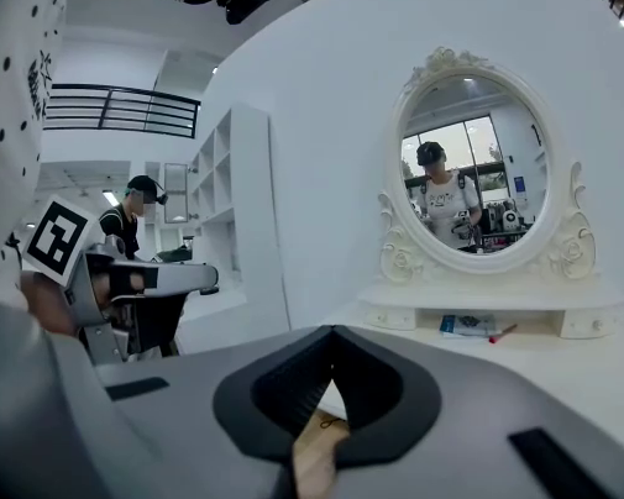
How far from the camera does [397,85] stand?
19.26 inches

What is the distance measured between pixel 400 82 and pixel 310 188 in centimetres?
59.9

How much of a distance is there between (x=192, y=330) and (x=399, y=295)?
0.89m

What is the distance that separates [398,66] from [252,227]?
3.329 feet

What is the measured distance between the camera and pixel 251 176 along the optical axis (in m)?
0.99

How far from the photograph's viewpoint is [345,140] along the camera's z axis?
2.267 feet

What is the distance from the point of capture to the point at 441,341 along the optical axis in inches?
15.12

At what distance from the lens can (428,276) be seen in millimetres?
514

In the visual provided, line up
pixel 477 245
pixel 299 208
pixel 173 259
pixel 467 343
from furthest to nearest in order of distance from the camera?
pixel 173 259 → pixel 299 208 → pixel 477 245 → pixel 467 343

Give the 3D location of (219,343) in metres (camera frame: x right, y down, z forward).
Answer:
(-0.469, 0.478, 0.862)

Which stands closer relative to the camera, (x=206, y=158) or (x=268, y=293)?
(x=268, y=293)

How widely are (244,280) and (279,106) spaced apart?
1.06 m

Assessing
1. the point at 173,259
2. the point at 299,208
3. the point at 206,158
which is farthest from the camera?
the point at 173,259

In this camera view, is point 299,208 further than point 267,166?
No

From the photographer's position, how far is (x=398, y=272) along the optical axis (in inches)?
22.72

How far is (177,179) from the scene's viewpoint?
150.6 centimetres

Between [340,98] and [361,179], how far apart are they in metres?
0.41

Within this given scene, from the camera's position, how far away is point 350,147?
0.68m

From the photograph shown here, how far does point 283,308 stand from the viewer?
114.9 cm

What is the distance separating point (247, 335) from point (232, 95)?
6.967 feet

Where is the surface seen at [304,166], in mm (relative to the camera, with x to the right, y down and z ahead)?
(-43, -418, 883)

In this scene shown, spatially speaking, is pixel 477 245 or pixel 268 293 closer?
pixel 477 245

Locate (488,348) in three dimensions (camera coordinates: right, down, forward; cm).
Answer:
(39.1, 24.0, 29.4)
